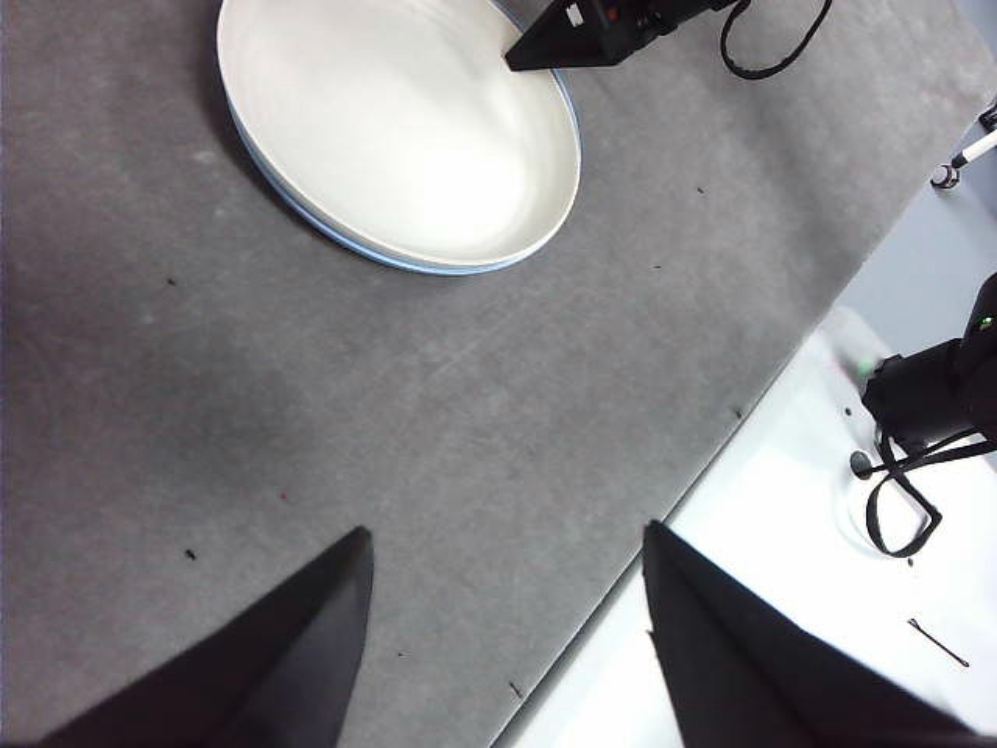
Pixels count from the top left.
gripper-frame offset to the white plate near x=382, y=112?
Left: 7.3 centimeters, up: 6.9 centimeters and forward: 31.9 centimeters
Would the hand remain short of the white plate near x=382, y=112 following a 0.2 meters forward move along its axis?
Yes
